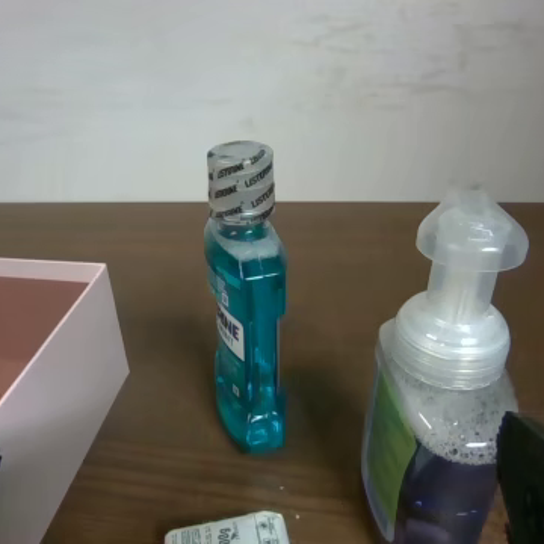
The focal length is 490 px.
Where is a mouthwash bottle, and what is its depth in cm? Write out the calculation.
Position in the image: (244, 244)
Opposite edges: (216, 299), (284, 294)
Apparent size = sqrt((284 - 216)**2 + (299 - 294)**2) = 68 px
Real size ~ 3.5 cm
Depth = focal length * real size / apparent size = 490 * 3.5 / 68 = 25.2 cm
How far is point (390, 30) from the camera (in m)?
0.509
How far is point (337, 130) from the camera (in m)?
0.571
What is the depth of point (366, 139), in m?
0.572
